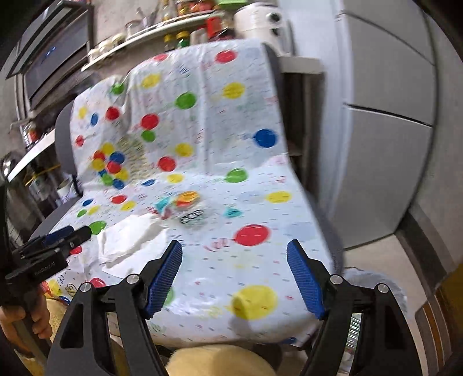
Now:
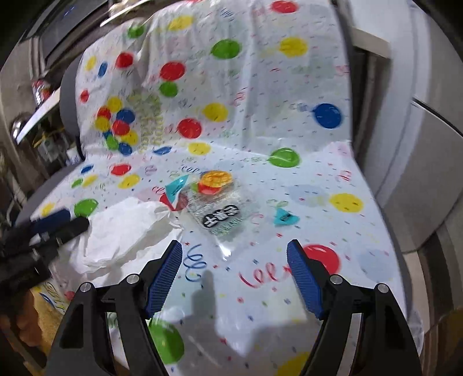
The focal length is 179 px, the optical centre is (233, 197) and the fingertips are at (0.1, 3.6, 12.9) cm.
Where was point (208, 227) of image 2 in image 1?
[184, 223]
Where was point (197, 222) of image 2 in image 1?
[177, 222]
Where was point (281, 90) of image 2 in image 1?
[228, 126]
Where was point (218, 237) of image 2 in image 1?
[191, 230]
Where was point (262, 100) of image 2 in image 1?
[215, 136]
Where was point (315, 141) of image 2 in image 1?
[258, 159]
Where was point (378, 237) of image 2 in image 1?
[301, 214]
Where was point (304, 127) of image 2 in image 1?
[249, 150]
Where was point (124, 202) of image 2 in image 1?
[128, 218]
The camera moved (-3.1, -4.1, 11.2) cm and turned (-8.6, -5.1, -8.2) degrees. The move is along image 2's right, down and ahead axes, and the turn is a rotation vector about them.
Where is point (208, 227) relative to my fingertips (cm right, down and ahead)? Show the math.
In image 1: (184, 223)
Lens distortion: small
With the camera's turn undone = (184, 223) rotated by (8.6, 5.1, 8.2) degrees = (200, 190)
Parallax in y = 190 - 227 = -37 px
Pixels from centre = 190 - 197 = -7 px
Depth = (focal length * move down - pixels from centre * move ahead) / parallax = (179 * (-4.1) - (-7) * 11.2) / (-37) = (-733.9 - (-78.4)) / (-37) = -655.5 / (-37) = 17.7 cm
Right of the camera = (x - centre x) * depth / focal length = (208 - 233) * 17.7 / 179 = -2.5 cm
Down from the camera = (y - centre y) * depth / focal length = (227 - 197) * 17.7 / 179 = 3.0 cm
From the fingertips = (right, down, depth) - fingertips = (-2.5, 3.0, 17.7) - (0.1, 3.6, 12.9) = (-2.6, -0.6, 4.8) cm
Between the fingers? no
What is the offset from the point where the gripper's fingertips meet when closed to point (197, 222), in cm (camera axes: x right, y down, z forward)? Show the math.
In image 1: (177, 222)
Lens distortion: small
With the camera's turn undone = (177, 222) rotated by (8.6, 5.1, 8.2) degrees = (193, 188)
Parallax in y = 188 - 222 = -34 px
Pixels from centre = 188 - 197 = -9 px
Depth = (focal length * move down - pixels from centre * move ahead) / parallax = (179 * (-4.1) - (-9) * 11.2) / (-34) = (-733.9 - (-100.8)) / (-34) = -633.1 / (-34) = 18.6 cm
Right of the camera = (x - centre x) * depth / focal length = (197 - 233) * 18.6 / 179 = -3.7 cm
Down from the camera = (y - centre y) * depth / focal length = (222 - 197) * 18.6 / 179 = 2.6 cm
From the fingertips = (right, down, depth) - fingertips = (-3.7, 2.6, 18.6) - (0.1, 3.6, 12.9) = (-3.8, -1.0, 5.7) cm
Between the fingers? no
